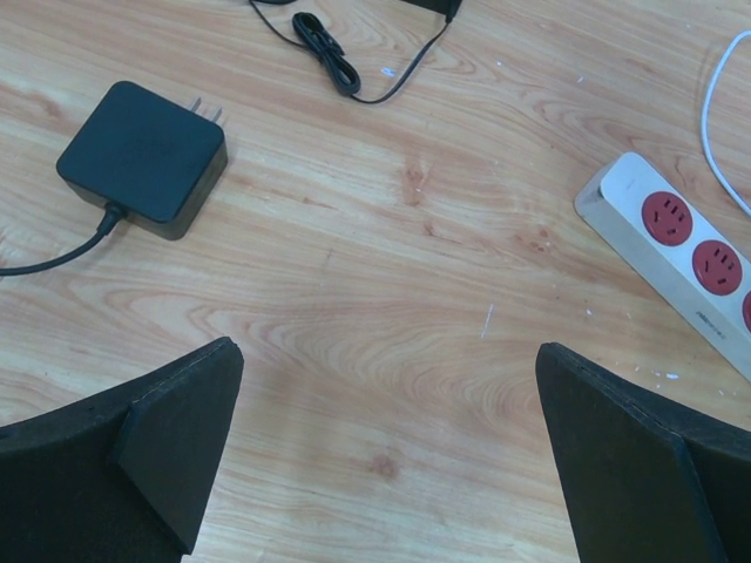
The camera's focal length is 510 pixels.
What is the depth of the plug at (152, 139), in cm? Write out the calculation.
Real size ≈ 6.2 cm
Edge pixels: (120, 208), (171, 102)
Size in the image = sqrt((171 - 120)^2 + (208 - 102)^2) = 118 px
Distance from the camera = focal length * real size / size in the image = 510 * 6.2 / 118 = 26.8 cm
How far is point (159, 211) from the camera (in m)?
0.249
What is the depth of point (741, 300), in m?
0.319
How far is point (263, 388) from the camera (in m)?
0.270
